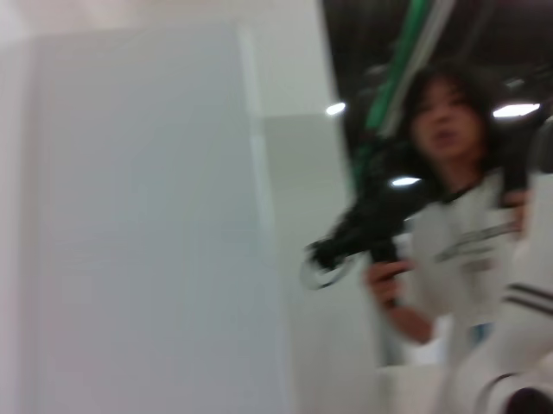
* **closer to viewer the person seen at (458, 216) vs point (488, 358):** point (488, 358)
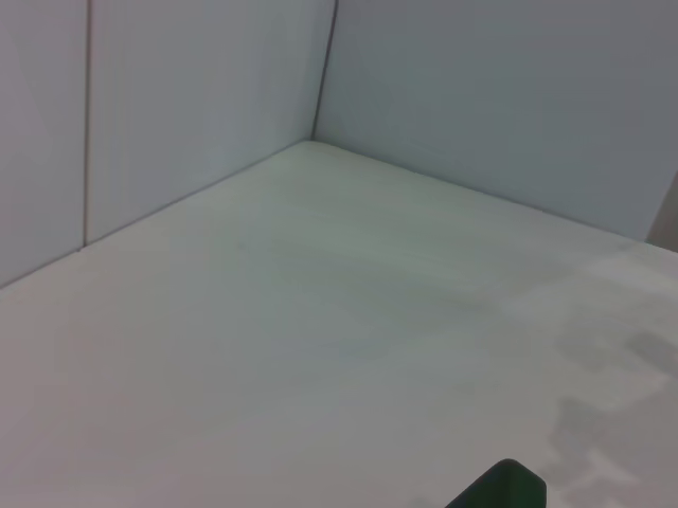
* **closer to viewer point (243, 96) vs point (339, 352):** point (339, 352)
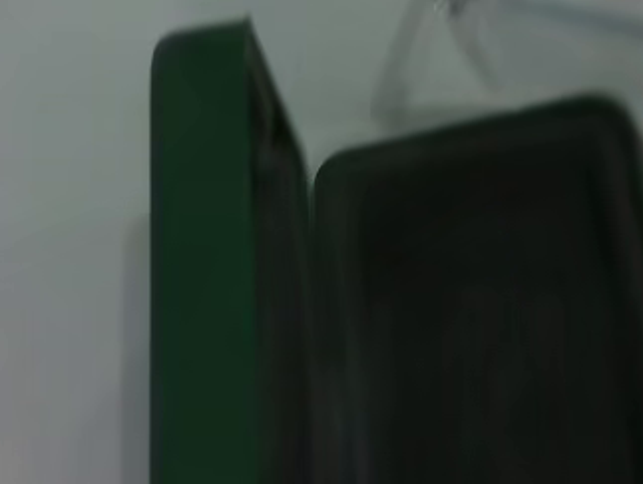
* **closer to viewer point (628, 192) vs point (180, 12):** point (628, 192)
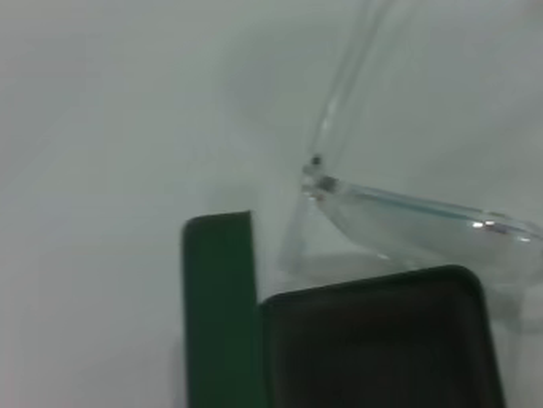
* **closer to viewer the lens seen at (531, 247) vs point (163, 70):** lens seen at (531, 247)
